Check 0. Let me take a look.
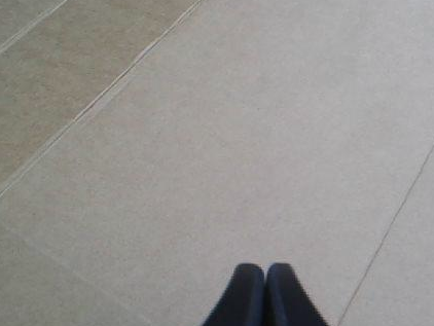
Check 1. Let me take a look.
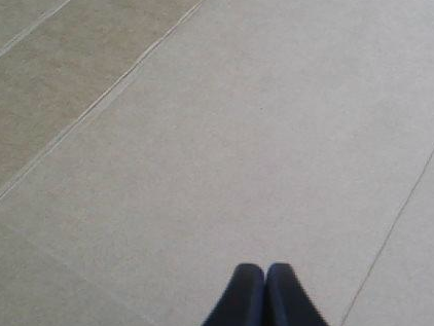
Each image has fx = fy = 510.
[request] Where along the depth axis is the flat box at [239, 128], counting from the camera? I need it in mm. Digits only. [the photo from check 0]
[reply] 300
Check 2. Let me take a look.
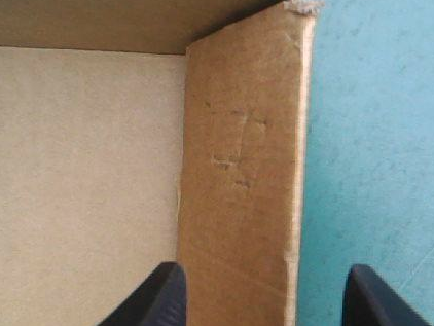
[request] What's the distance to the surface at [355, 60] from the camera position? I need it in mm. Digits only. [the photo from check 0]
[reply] 322
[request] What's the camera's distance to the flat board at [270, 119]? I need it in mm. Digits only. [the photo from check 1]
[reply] 302
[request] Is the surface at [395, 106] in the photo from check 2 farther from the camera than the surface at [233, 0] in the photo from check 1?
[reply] no
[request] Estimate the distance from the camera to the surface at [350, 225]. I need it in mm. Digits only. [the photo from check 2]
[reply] 249
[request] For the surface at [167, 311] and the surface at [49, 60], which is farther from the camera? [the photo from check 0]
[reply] surface at [49, 60]
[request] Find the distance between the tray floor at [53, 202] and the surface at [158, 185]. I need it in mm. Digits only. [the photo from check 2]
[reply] 53
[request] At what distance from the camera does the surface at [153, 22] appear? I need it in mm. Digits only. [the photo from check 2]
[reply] 195
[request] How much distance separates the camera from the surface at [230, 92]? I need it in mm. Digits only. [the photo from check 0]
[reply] 317
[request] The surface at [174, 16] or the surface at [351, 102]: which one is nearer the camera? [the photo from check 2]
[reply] surface at [174, 16]
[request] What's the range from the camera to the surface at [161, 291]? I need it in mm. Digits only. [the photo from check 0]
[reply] 249
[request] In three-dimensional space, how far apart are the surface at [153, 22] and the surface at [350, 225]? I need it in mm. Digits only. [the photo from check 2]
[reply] 134
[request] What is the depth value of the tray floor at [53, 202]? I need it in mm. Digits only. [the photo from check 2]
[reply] 259
